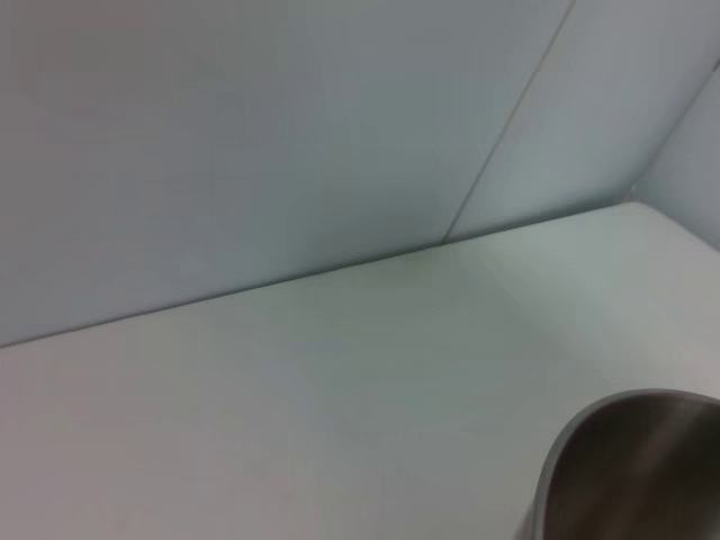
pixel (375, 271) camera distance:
49.3 cm.
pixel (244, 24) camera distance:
29.8 cm.
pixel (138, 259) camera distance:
35.1 cm.
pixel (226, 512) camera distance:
30.3 cm.
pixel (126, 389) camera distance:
33.7 cm.
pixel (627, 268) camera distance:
64.8 cm.
